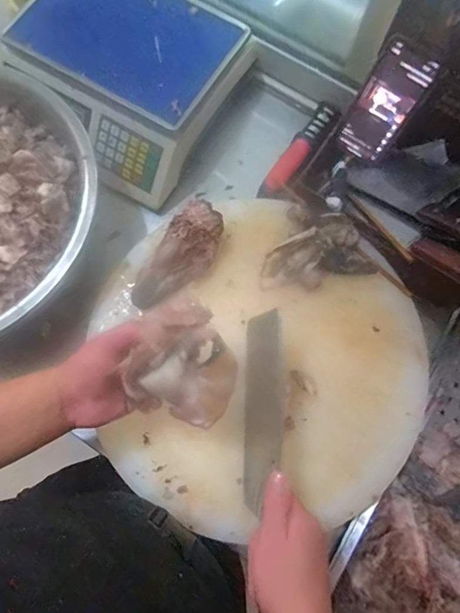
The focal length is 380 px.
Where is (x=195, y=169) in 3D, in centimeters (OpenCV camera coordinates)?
(-5.9, -23.0, 63.4)

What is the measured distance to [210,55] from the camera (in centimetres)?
56.8

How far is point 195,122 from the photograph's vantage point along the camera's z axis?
56.8 centimetres

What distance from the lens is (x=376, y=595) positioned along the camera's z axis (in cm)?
46.8

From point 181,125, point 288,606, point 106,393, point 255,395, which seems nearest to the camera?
point 288,606

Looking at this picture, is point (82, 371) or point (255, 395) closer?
point (82, 371)

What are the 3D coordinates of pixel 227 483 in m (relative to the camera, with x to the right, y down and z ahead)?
(-0.003, 0.220, 0.470)

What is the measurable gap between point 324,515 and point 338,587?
0.395ft

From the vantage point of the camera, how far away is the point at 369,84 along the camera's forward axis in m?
0.519

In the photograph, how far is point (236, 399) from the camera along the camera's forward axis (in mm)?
491

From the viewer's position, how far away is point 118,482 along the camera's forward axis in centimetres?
39.7

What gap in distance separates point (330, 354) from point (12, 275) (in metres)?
0.431

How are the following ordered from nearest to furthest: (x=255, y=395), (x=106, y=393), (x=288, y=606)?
1. (x=288, y=606)
2. (x=106, y=393)
3. (x=255, y=395)

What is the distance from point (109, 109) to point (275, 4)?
1.270ft

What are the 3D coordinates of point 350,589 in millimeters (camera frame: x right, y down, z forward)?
(153, 359, 480)

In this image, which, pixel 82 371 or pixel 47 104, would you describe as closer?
pixel 82 371

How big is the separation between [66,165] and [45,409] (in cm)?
34.4

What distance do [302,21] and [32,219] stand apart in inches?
24.04

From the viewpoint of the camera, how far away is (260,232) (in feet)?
1.821

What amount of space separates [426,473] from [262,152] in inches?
22.50

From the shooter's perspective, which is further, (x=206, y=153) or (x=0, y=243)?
(x=206, y=153)

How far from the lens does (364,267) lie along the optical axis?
52.4 cm

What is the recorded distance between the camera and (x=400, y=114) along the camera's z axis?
1.725 feet
